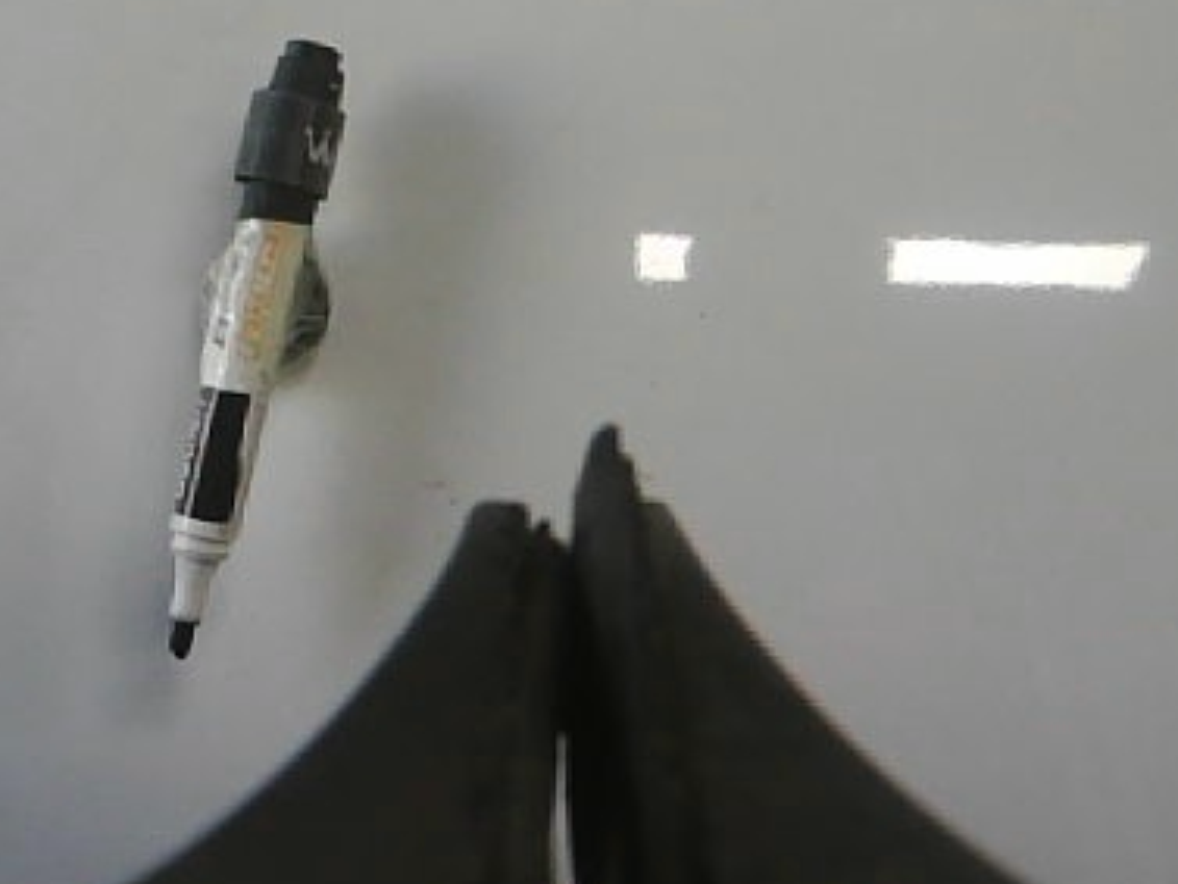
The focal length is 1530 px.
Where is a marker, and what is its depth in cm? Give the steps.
Location: (285, 157)
Edges: (173, 653), (315, 45)
Apparent span = sqrt((315 - 173)^2 + (653 - 45)^2) = 624 px
Real span: about 13.8 cm
Distance = focal length * real span / apparent span = 1530 * 13.8 / 624 = 33.8 cm
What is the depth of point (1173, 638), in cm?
36.2
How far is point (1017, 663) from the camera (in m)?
0.360
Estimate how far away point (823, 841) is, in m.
0.073
